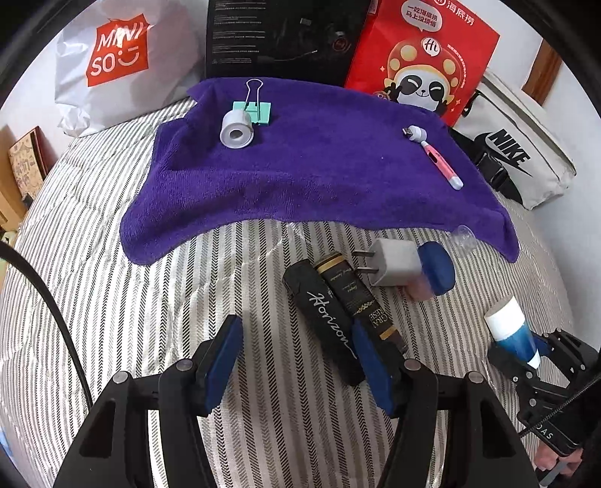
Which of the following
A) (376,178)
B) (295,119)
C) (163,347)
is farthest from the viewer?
(295,119)

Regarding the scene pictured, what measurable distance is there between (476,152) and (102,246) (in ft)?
1.728

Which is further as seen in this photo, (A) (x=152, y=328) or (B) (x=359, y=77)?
(B) (x=359, y=77)

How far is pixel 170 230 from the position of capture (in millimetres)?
133

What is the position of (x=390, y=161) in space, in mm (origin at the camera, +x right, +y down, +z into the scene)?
(101, -107, 219)

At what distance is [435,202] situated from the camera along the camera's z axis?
0.153 metres

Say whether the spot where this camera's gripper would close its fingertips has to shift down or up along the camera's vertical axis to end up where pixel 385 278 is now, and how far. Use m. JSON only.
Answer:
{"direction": "up", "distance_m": 0.023}

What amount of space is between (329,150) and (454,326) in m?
0.195

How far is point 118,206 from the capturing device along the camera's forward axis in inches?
5.85

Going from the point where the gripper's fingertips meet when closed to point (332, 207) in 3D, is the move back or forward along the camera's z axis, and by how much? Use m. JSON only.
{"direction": "forward", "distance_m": 0.022}

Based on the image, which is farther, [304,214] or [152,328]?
[304,214]

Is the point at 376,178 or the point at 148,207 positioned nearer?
the point at 148,207

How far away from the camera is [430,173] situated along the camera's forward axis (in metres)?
0.229

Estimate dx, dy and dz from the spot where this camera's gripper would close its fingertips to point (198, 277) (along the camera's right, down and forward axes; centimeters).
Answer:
(-6.0, -2.4, 0.3)

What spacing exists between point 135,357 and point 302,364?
9.9 centimetres

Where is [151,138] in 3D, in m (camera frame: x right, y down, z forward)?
(-0.164, -0.138, 0.195)

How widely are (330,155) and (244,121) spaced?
8.7cm

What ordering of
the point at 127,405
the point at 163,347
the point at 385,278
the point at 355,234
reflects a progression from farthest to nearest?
the point at 355,234 > the point at 385,278 > the point at 163,347 > the point at 127,405

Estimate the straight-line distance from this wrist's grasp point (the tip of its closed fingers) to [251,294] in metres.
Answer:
0.030

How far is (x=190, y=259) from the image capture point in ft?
0.453

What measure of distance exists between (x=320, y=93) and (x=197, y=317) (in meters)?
0.291

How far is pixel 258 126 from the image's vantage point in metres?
0.213

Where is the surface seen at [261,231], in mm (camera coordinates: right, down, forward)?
(-24, -20, 155)

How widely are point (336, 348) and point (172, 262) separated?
11.3 centimetres

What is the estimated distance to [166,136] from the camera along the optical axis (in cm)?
14.0

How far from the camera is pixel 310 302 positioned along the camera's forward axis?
126 mm

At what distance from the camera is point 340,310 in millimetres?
126
